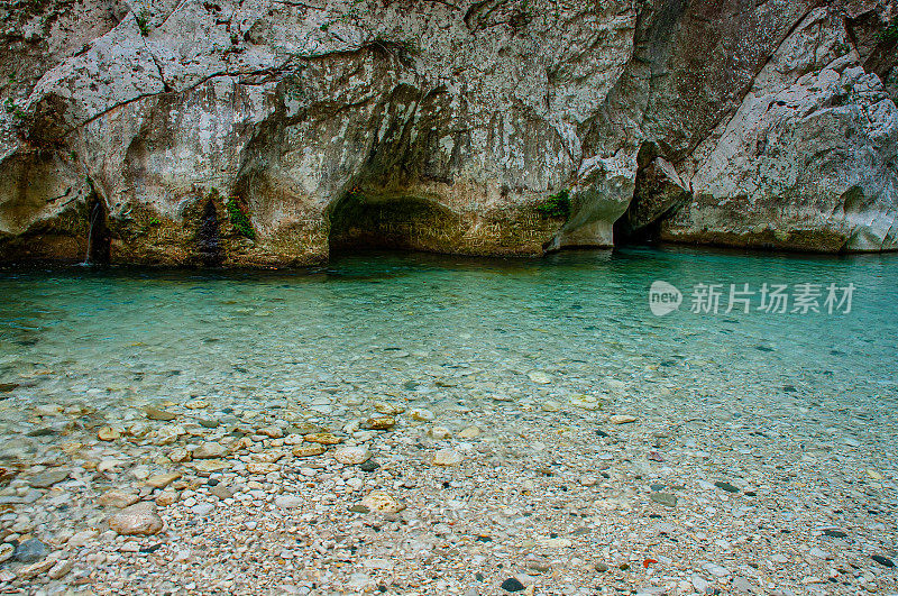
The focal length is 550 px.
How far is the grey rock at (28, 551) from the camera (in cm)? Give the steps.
Endpoints: (13, 557), (48, 549)
Real size: about 14.6 cm
Apparent size = sqrt((48 - 13)^2 + (557 - 549)^2) = 36 px
Distance = focal length * real size / apparent size = 550 * 14.6 / 36 = 223.1 cm
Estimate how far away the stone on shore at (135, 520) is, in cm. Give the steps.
Endpoints: (108, 521), (162, 522)
Real size: about 23.9 cm
Apparent size = sqrt((162 - 108)^2 + (522 - 521)^2) = 54 px
Distance = focal length * real size / apparent size = 550 * 23.9 / 54 = 243.4 cm
